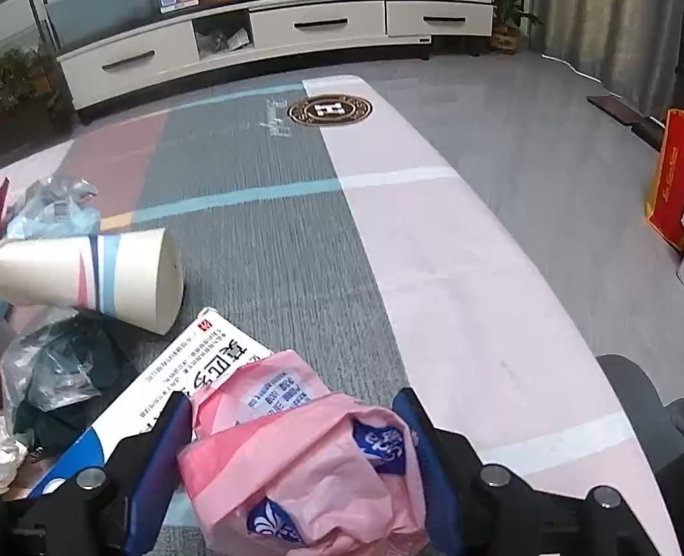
Find which of the white box at pixel 177,368 and the crumpled pink plastic bag at pixel 322,493 lies farther from the camera.
The white box.
Find which of the littered pink-and-grey carpet at pixel 276,210 and the surface at 51,55 lies farther from the camera.
The surface at 51,55.
Find which of the tipped paper cup at pixel 91,279 and the surface at 267,429 lies farther from the camera.
The tipped paper cup at pixel 91,279.
